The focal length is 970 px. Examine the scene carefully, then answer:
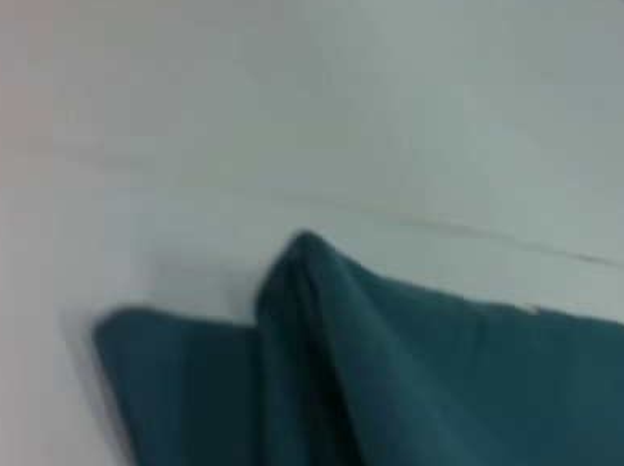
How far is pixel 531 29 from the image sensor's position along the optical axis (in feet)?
2.944

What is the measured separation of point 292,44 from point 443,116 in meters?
0.111

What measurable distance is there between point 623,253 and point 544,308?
0.140 m

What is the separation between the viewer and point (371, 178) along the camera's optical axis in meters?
0.522

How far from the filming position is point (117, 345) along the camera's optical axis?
0.331 meters

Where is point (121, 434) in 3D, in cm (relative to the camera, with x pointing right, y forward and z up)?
(-6.0, 30.9, -6.4)

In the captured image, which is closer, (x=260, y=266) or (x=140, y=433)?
(x=140, y=433)

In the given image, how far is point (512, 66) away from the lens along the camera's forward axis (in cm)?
78.9

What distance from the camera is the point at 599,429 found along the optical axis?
0.446 meters

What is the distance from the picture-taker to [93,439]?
30.2cm

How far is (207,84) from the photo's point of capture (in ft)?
1.671

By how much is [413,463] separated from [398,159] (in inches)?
10.98

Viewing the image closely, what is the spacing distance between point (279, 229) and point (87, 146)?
90 millimetres

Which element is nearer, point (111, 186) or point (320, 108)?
point (111, 186)

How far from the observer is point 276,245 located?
0.429 metres

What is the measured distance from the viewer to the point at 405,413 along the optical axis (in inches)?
12.25

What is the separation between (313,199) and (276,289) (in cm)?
11.5

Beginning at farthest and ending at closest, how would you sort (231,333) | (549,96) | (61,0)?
(549,96) → (61,0) → (231,333)

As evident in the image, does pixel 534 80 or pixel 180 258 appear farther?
pixel 534 80

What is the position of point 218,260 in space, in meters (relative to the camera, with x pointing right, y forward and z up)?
(-0.038, 0.400, -0.011)

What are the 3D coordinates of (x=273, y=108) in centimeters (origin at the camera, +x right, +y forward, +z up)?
(-2.0, 52.6, 6.7)

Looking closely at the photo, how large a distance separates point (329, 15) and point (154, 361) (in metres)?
0.393

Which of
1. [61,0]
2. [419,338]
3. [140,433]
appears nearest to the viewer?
[140,433]
